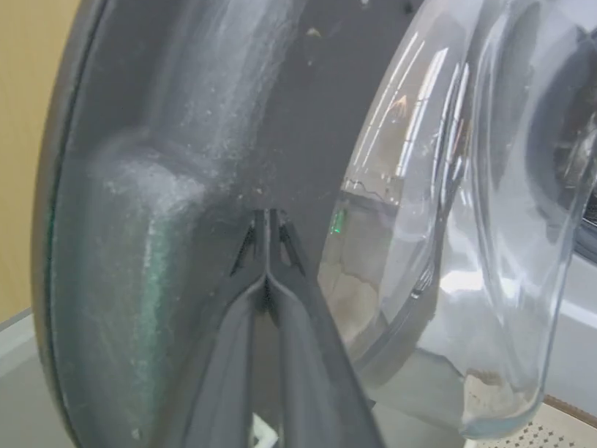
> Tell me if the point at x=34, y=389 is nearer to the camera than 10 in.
nope
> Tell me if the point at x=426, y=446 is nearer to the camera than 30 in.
yep
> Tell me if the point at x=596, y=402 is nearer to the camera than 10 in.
nope
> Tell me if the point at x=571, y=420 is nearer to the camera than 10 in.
nope
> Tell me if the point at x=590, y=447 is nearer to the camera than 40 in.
yep
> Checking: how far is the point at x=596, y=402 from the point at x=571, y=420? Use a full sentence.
The actual distance between the point at x=596, y=402 and the point at x=571, y=420 is close to 108 mm.
